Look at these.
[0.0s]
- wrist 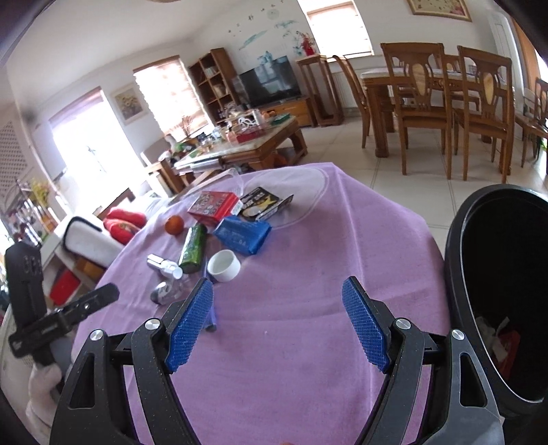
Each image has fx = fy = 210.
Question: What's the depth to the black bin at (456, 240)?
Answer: 0.14 m

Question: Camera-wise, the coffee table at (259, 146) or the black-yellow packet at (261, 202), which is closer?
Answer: the black-yellow packet

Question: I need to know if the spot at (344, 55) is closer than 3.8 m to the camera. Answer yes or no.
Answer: yes

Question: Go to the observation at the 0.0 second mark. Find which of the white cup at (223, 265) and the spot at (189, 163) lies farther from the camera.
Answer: the spot at (189, 163)

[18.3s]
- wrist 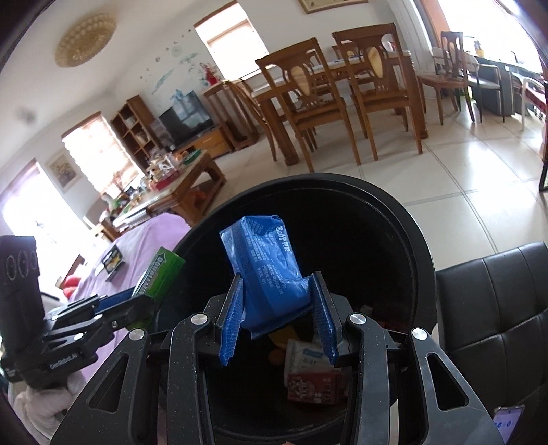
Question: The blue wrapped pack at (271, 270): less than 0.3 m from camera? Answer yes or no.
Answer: yes

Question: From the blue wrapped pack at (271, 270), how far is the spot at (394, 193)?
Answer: 1.32 m

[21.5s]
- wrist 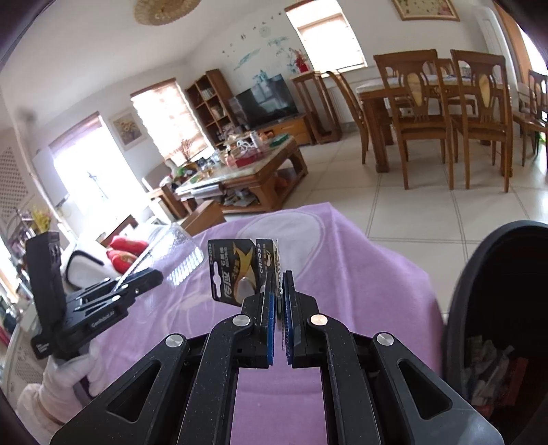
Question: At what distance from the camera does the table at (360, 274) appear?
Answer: 0.21 m

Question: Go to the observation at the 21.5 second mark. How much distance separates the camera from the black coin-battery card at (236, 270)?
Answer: 0.15 m

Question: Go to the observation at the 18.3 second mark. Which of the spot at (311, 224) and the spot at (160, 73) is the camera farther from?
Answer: the spot at (160, 73)

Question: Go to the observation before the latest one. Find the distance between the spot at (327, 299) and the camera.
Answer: 0.09 m

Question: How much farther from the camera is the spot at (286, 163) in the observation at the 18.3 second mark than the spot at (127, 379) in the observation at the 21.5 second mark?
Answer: 1.98 m

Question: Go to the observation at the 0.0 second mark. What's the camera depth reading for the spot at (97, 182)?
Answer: 2.37 m

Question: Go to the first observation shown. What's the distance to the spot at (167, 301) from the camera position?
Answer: 0.23 m

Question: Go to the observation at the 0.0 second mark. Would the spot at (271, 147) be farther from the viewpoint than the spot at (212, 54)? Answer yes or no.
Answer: no

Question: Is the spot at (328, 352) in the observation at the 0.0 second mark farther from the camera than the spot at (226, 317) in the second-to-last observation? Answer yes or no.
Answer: yes

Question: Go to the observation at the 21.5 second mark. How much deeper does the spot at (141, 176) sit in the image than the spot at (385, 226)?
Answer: 1.76 m

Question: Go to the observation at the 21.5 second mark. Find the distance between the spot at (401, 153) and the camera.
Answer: 1.32 m

